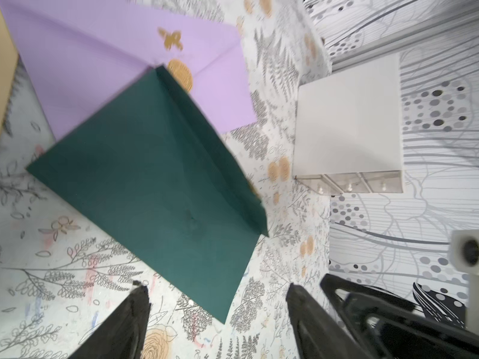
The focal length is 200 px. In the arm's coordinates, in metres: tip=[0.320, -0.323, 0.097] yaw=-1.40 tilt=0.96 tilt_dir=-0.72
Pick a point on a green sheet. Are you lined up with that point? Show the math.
Green sheet: pixel (144, 168)
Spot straight below the gripper: (132, 258)
Gap right in the picture ≈ 0.007 m
Gap up in the picture ≈ 0.064 m
Picture right, in the arm's axes = (cos(yaw), sin(yaw)) = (cos(-1.40), sin(-1.40)) = (0.170, -0.985)
Picture up, in the arm's axes = (-sin(yaw), cos(yaw)) = (0.985, 0.170)
Move = gap right × picture right + gap up × picture up = 0.007 × (0.170, -0.985) + 0.064 × (0.985, 0.170) = (0.064, 0.004) m
Target = tip + move = (0.320, -0.323) + (0.064, 0.004) = (0.384, -0.319) m
Length of the move = √(0.064² + 0.004²) = 0.064 m
Lined up (within 0.02 m)? 0.064 ≥ 0.02, so no
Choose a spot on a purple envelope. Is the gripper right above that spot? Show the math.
Purple envelope: pixel (88, 45)
Spot straight below the gripper: (132, 258)
Gap right in the picture ≈ -0.034 m
Gap up in the picture ≈ 0.136 m
Picture right, in the arm's axes = (cos(yaw), sin(yaw)) = (cos(-1.40), sin(-1.40)) = (0.170, -0.985)
Picture up, in the arm's axes = (-sin(yaw), cos(yaw)) = (0.985, 0.170)
Move = gap right × picture right + gap up × picture up = -0.034 × (0.170, -0.985) + 0.136 × (0.985, 0.170) = (0.128, 0.057) m
Target = tip + move = (0.320, -0.323) + (0.128, 0.057) = (0.448, -0.266) m
Length of the move = √(0.128² + 0.057²) = 0.140 m
Lined up (within 0.02 m)? 0.140 ≥ 0.02, so no
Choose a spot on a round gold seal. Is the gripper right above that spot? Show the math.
Round gold seal: pixel (178, 69)
Spot straight below the gripper: (132, 258)
Gap right in the picture ≈ 0.036 m
Gap up in the picture ≈ 0.151 m
Picture right, in the arm's axes = (cos(yaw), sin(yaw)) = (cos(-1.40), sin(-1.40)) = (0.170, -0.985)
Picture up, in the arm's axes = (-sin(yaw), cos(yaw)) = (0.985, 0.170)
Move = gap right × picture right + gap up × picture up = 0.036 × (0.170, -0.985) + 0.151 × (0.985, 0.170) = (0.155, -0.010) m
Target = tip + move = (0.320, -0.323) + (0.155, -0.010) = (0.475, -0.333) m
Length of the move = √(0.155² + (-0.010)²) = 0.155 m
Lined up (within 0.02 m)? 0.155 ≥ 0.02, so no
